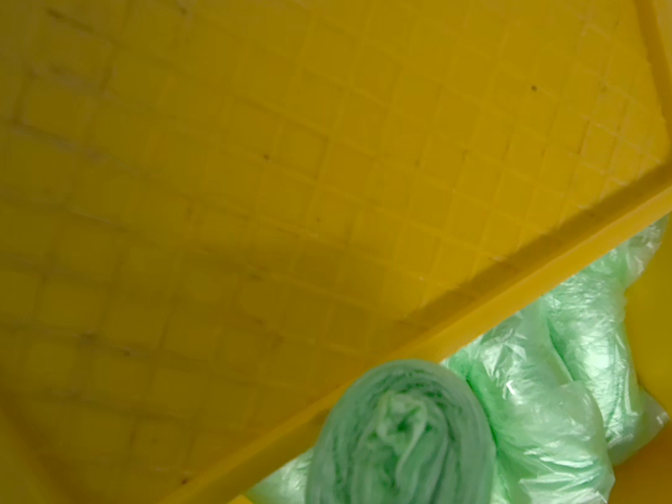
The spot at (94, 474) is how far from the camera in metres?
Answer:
0.080 m.
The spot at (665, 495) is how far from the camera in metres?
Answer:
0.141 m.
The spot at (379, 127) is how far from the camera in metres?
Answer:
0.088 m.
